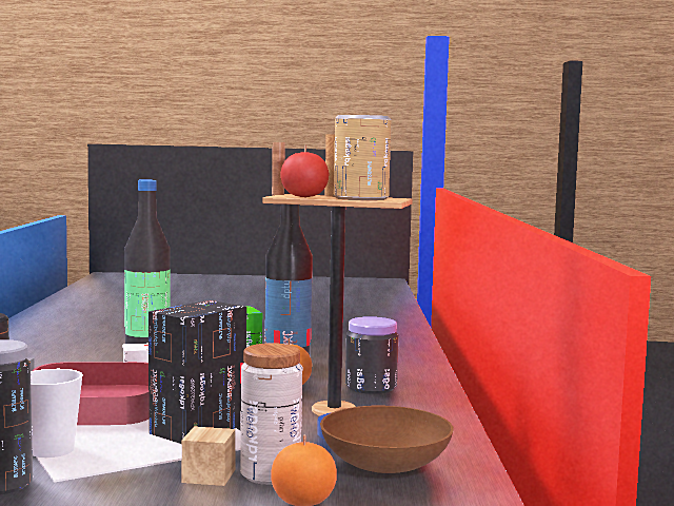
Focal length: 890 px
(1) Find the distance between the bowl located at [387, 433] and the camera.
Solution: 1.10 m
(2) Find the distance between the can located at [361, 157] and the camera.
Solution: 1.15 m
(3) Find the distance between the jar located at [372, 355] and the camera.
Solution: 1.32 m
